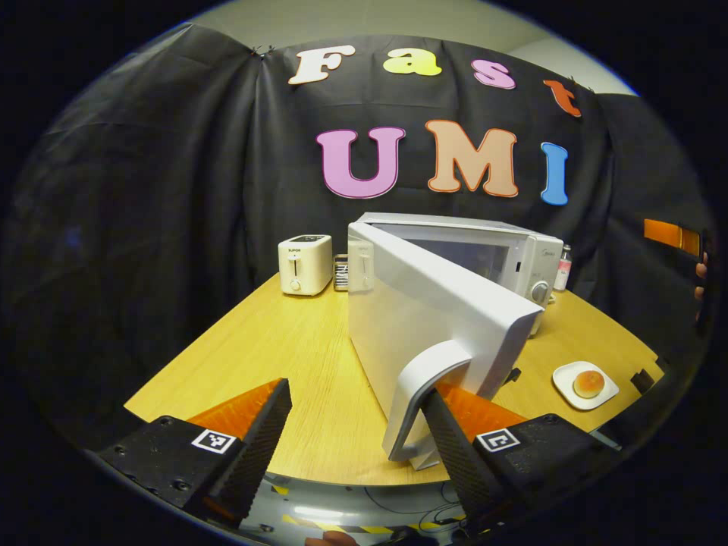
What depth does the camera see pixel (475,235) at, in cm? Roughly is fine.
Pixel (475,235) sits about 41cm away.
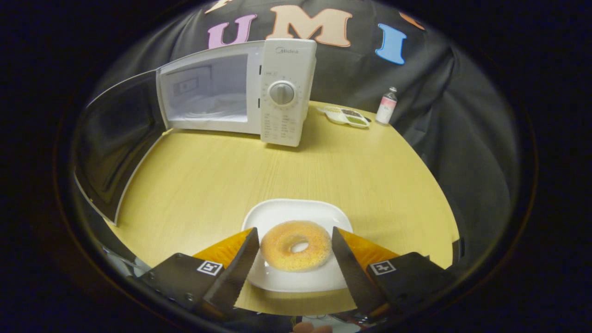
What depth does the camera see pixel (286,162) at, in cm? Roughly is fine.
Pixel (286,162) sits about 28cm away.
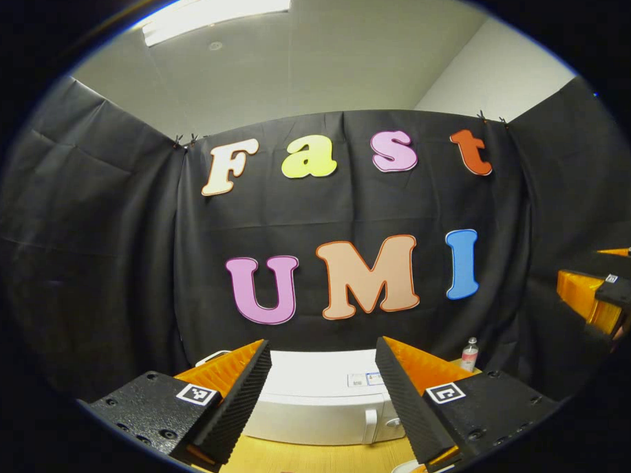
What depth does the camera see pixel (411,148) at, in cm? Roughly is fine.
Pixel (411,148) sits about 86cm away.
